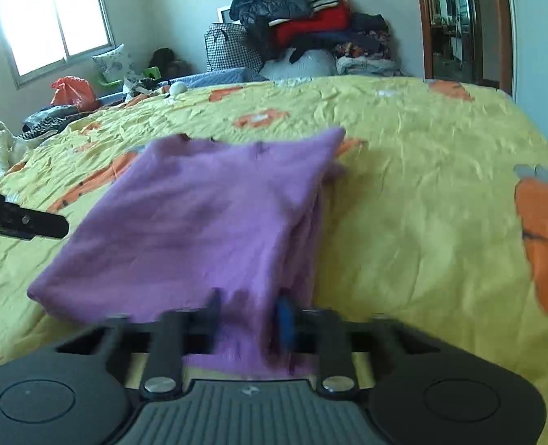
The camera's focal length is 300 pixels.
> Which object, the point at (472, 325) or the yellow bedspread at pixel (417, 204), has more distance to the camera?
the yellow bedspread at pixel (417, 204)
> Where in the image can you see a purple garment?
(197, 220)
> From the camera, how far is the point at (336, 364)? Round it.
6 centimeters
